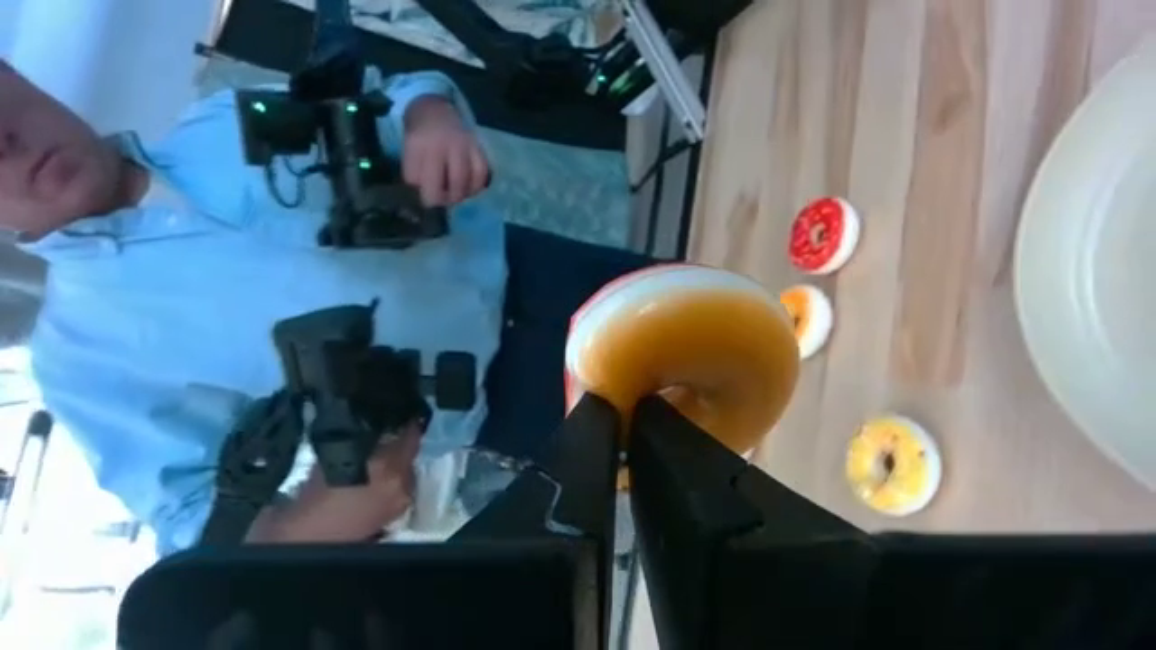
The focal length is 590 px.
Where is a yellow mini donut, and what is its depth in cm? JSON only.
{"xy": [893, 454], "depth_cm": 29.1}
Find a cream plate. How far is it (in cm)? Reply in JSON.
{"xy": [1086, 241], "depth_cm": 23.9}
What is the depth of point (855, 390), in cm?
33.9
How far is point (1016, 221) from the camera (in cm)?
27.4
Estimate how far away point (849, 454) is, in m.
0.31
